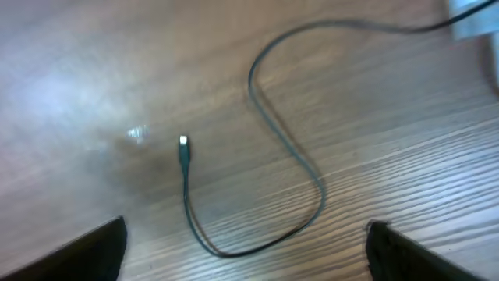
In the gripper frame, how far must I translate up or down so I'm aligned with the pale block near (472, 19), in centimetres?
up: 7.6
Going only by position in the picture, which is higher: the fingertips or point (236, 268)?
the fingertips
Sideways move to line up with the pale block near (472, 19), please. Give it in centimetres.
right: 21.7
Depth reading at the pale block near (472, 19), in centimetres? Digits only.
24.4
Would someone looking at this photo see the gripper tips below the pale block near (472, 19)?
yes
